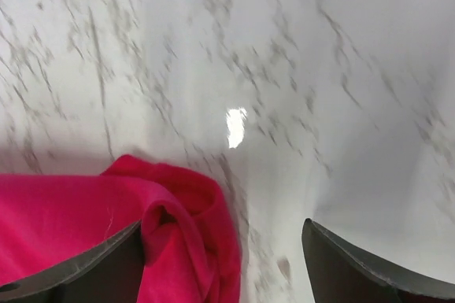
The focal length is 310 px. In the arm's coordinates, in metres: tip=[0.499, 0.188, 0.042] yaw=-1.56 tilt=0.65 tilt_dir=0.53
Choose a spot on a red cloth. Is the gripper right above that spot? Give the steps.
Red cloth: pixel (39, 220)
Going straight down, the gripper lands at: (240, 211)
Gap right in the image ~ -0.099 m
Gap up in the image ~ -0.002 m
Image right, in the arm's axes = (cos(yaw), sin(yaw)) = (cos(-1.56), sin(-1.56)) = (0.011, -1.000)
Image up, in the arm's axes = (-sin(yaw), cos(yaw)) = (1.000, 0.011)
Move = gap right * image right + gap up * image up = -0.099 * (0.011, -1.000) + (-0.002) * (1.000, 0.011) = (-0.003, 0.099) m
Goal = tip + move = (0.499, 0.188) + (-0.003, 0.099) = (0.496, 0.287) m
Distance to move = sqrt((-0.003)**2 + 0.099**2) = 0.099 m
Lined up (within 0.02 m)? 0.099 >= 0.02, so no
